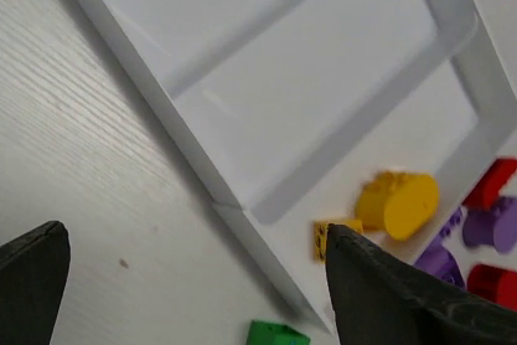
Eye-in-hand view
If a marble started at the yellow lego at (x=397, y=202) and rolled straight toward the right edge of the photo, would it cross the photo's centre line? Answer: no
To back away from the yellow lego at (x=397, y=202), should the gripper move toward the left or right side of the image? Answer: left
